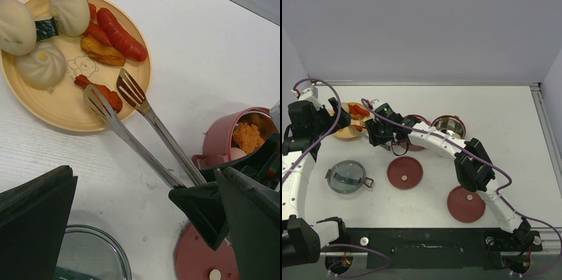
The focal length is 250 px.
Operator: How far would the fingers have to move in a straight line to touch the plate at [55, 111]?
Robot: 23.4 centimetres
